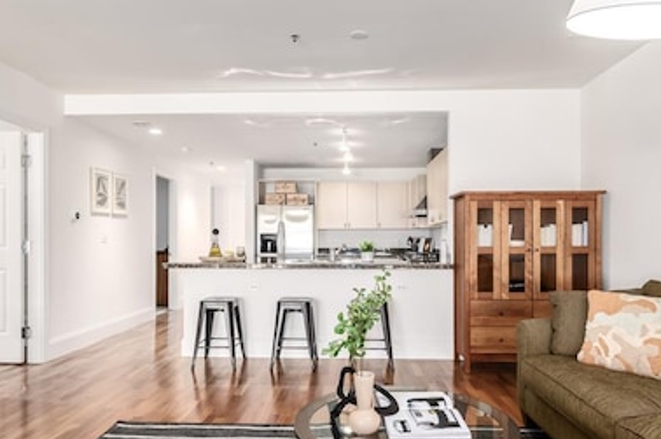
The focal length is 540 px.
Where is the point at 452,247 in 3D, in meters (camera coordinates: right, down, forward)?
(1.21, 0.28, 5.40)

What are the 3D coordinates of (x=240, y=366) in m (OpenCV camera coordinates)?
(-0.82, 1.35, 4.92)

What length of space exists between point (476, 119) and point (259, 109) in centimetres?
211

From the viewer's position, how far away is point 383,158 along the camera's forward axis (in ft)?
27.0

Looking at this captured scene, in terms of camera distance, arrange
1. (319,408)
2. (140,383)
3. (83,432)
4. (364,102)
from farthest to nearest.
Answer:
(364,102) > (140,383) > (83,432) > (319,408)

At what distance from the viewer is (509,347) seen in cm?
470

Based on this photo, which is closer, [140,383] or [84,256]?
[140,383]

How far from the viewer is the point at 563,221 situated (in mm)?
4728

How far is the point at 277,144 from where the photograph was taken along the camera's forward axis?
7134mm

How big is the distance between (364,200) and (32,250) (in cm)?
507

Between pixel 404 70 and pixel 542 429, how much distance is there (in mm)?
2965

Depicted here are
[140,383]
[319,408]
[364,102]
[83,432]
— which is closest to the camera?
[319,408]

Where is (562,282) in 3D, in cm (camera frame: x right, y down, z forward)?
(202, 55, 472)

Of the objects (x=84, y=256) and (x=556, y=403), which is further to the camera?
(x=84, y=256)

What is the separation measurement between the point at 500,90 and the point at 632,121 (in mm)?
1339

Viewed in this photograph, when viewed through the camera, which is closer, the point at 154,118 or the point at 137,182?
the point at 154,118

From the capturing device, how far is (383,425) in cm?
216

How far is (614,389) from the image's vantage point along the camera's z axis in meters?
2.48

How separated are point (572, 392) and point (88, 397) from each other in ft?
10.7

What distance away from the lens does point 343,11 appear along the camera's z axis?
11.3 ft

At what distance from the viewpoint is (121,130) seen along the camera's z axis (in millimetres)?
6298

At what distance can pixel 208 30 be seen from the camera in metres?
3.75

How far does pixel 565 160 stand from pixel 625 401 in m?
3.40
